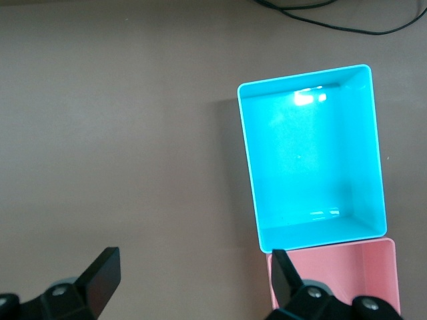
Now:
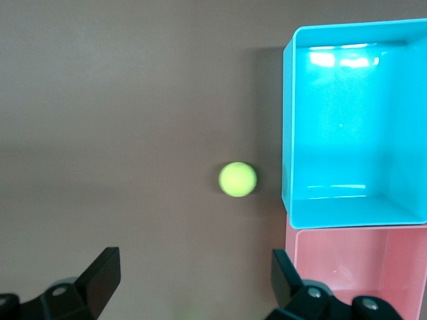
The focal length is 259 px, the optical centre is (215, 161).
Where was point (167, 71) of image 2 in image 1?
[144, 128]
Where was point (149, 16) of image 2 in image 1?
[127, 86]
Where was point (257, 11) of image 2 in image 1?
[213, 73]
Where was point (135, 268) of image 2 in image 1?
[129, 309]
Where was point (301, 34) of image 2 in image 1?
[245, 88]
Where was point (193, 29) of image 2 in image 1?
[163, 92]
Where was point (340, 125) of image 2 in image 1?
[298, 157]
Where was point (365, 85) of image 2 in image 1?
[313, 121]
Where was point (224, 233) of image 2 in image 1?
[209, 266]
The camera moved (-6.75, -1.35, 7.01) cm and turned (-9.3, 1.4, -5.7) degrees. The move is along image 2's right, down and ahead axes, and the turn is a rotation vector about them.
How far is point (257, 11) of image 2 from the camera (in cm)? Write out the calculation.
In image 1: (213, 73)
Lens distortion: small
Corrected for the turn = (213, 73) rotated by (9.3, -1.4, 5.7) degrees = (218, 23)
Disparity in x = 218 - 257 = -39 px
Pixels from centre = 218 - 215 = 3 px
Depth = (focal length * move right - pixels from centre * move ahead) / disparity = (259 * (-6.75) - 3 * 7.01) / (-39) = (-1748.25 - 21.03) / (-39) = -1769.28 / (-39) = 45.4 cm
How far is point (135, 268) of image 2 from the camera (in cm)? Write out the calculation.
In image 1: (129, 309)
Lens distortion: small
Corrected for the turn = (129, 309) rotated by (9.3, -1.4, 5.7) degrees = (117, 250)
Disparity in x = 117 - 135 = -18 px
Pixels from centre = 117 - 215 = -98 px
Depth = (focal length * move right - pixels from centre * move ahead) / disparity = (259 * (-6.75) - (-98) * 7.01) / (-18) = (-1748.25 - (-686.98)) / (-18) = -1061.27 / (-18) = 59.0 cm
